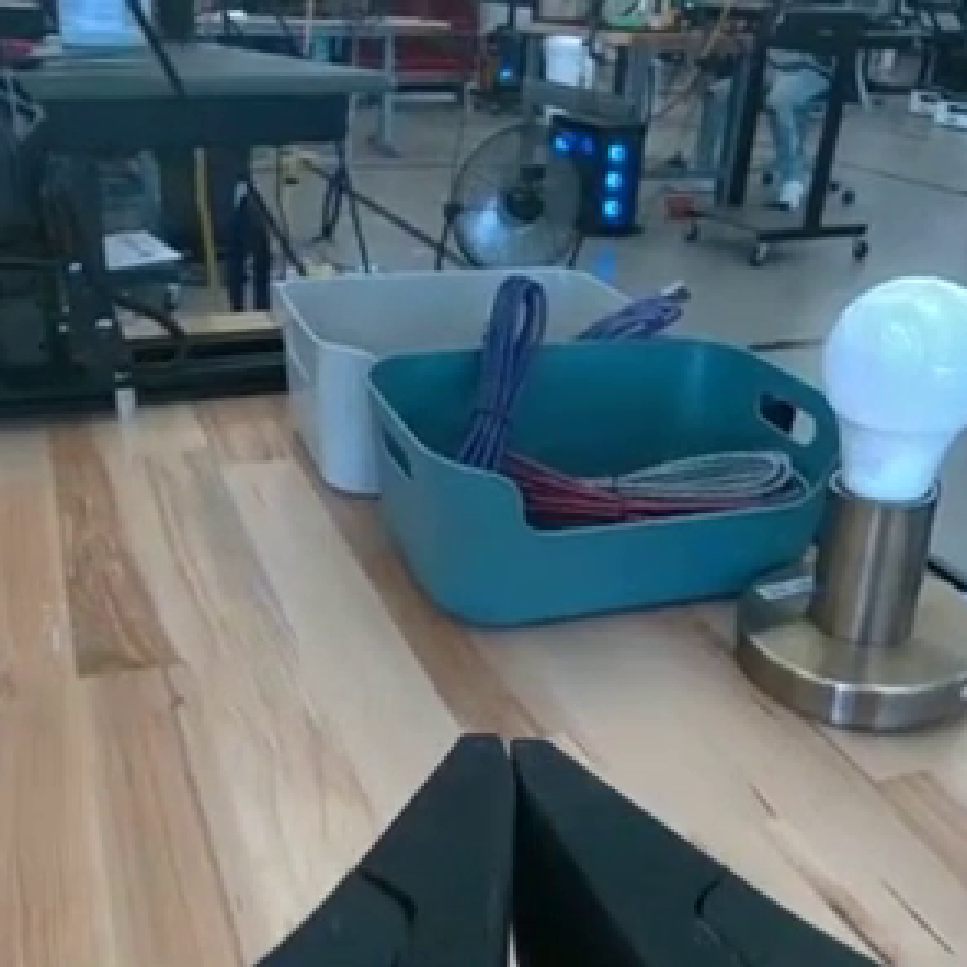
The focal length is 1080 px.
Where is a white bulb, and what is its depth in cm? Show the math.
Position in the image: (912, 360)
Endpoints: (912, 277), (912, 501)
Apparent span = 501 - 277 = 224 px
Physical span ≈ 7.7 cm
Distance = focal length × physical span / apparent span = 1080 × 7.7 / 224 = 37.1 cm
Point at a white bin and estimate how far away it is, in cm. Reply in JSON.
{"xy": [356, 317], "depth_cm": 63.6}
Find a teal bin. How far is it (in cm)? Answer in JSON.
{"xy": [636, 406], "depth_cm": 55.7}
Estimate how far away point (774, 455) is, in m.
0.499
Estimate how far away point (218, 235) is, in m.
1.631
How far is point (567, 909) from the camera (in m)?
0.080
